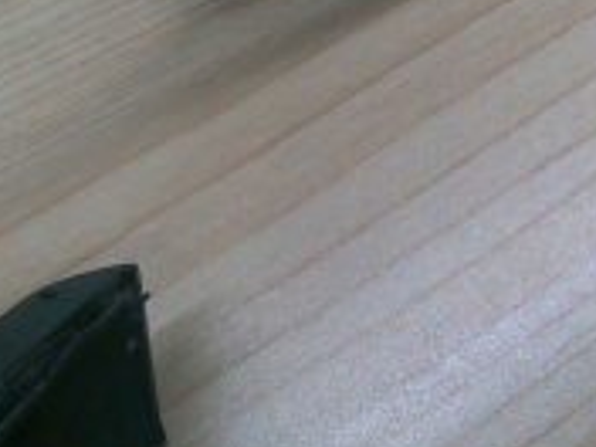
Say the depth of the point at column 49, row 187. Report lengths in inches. 4.7
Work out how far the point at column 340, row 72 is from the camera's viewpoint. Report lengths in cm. 12.1
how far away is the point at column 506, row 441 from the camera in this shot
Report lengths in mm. 92
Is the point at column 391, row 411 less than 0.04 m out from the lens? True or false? False.
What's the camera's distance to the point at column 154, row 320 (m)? 0.108
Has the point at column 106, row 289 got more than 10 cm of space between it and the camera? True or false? False.
